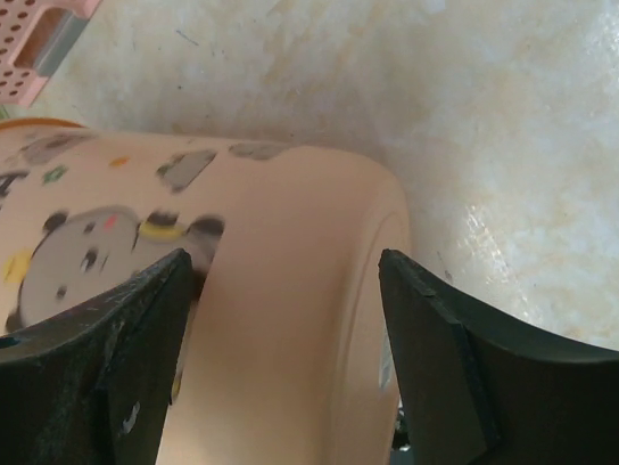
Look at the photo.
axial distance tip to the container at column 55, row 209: 1.1 in
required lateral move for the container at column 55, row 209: left
